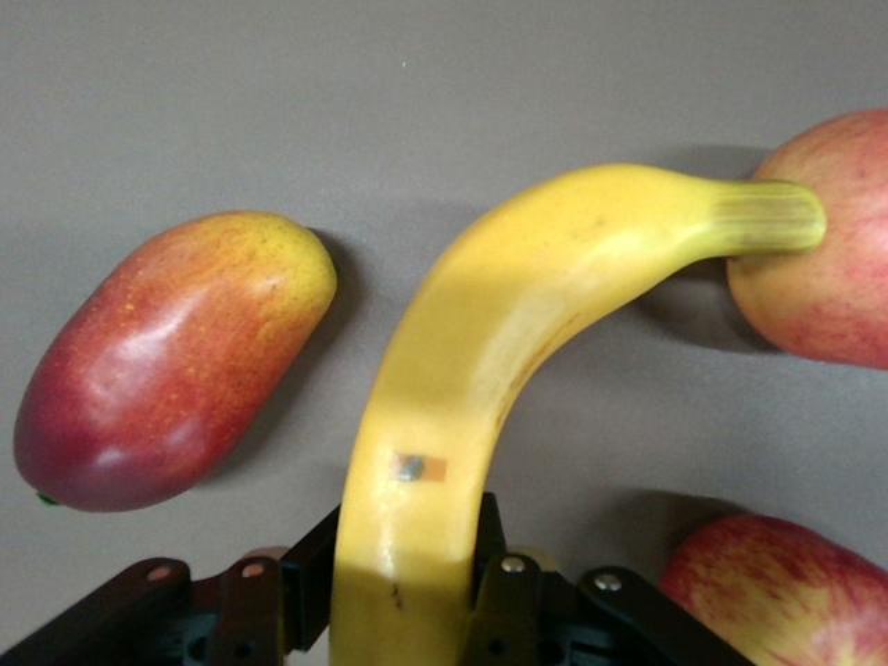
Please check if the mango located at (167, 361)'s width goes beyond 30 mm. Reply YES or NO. YES
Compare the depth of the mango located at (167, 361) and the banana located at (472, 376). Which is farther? the mango
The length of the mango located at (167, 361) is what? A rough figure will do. 4 in
